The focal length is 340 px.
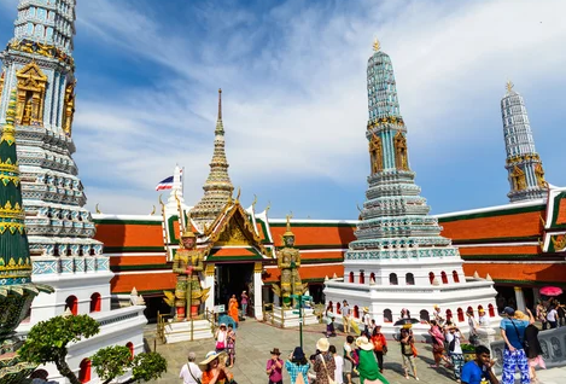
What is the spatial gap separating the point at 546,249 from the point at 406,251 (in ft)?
28.9

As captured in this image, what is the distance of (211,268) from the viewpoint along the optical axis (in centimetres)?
2174

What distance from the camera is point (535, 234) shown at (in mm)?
22907

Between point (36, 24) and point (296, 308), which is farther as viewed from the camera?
point (296, 308)

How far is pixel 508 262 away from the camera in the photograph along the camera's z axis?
2372 centimetres

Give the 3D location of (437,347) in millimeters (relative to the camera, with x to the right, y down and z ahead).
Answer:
(5335, 5339, 12334)

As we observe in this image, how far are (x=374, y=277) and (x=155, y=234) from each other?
1517cm

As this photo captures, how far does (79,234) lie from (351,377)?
11.4 m

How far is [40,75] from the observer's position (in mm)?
14298

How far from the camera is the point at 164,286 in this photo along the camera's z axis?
22.5 m

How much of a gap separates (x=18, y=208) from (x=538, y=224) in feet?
90.3

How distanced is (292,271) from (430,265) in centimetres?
832

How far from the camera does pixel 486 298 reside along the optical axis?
2052cm

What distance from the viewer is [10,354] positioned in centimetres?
487

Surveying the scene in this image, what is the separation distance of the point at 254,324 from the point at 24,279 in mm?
17521

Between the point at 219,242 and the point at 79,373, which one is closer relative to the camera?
the point at 79,373

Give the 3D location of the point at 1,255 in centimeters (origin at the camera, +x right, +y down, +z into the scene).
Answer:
(-401, 90, 488)

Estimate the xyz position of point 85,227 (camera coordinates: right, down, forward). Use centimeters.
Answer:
(-815, 145, 1406)

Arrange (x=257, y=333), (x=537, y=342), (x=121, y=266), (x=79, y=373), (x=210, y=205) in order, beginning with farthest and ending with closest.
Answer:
(x=210, y=205) → (x=121, y=266) → (x=257, y=333) → (x=79, y=373) → (x=537, y=342)

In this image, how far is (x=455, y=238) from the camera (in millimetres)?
28782

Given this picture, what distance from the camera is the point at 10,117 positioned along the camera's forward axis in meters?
5.67

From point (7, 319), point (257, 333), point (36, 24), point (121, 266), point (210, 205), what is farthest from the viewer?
point (210, 205)

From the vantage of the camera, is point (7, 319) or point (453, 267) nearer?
point (7, 319)
